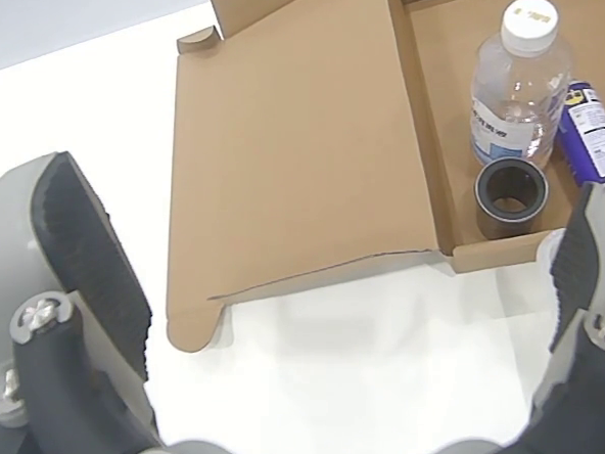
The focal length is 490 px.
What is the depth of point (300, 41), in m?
0.500
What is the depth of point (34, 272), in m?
0.091
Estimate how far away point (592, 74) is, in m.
0.441
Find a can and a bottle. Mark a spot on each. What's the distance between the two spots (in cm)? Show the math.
Can: pixel (594, 150), depth ≈ 37.1 cm
Bottle: pixel (526, 64), depth ≈ 29.0 cm
Offset in the image plane ≈ 9.7 cm
Depth offset = 37.1 − 29.0 = 8.1 cm
Distance = √(offset in the image plane² + depth offset²) = √(9.7² + 8.1²) = 12.6 cm
